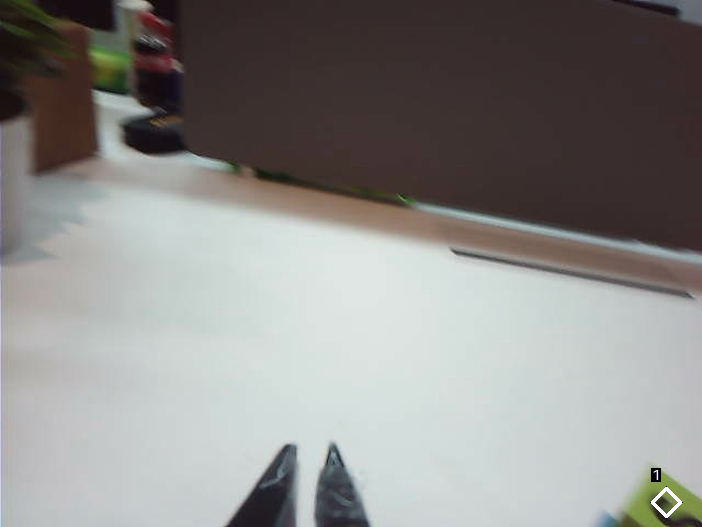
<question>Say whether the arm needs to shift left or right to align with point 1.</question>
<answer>Right</answer>
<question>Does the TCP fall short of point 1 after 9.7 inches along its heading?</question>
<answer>Nope</answer>
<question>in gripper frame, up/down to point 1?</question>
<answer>6.7 inches down</answer>
